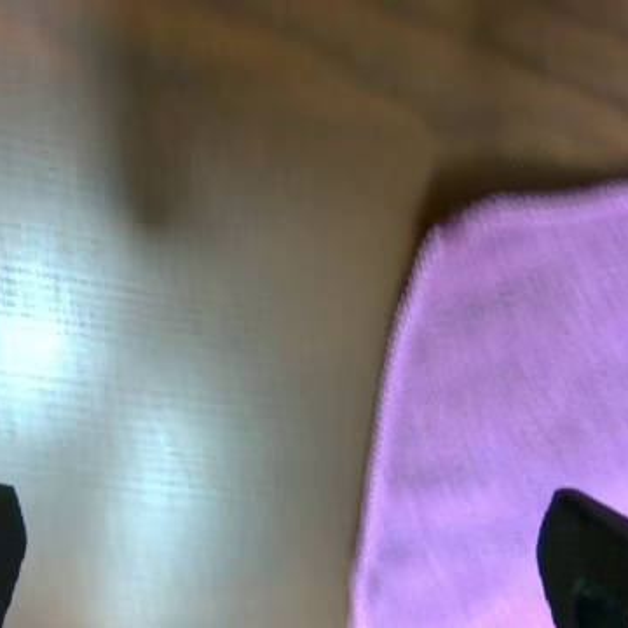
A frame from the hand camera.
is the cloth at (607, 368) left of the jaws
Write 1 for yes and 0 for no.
0

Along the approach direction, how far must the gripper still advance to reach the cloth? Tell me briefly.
Close to 3.6 in.

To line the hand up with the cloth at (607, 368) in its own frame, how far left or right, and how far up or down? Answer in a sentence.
Move the gripper 4.4 in right and 1.0 in down.

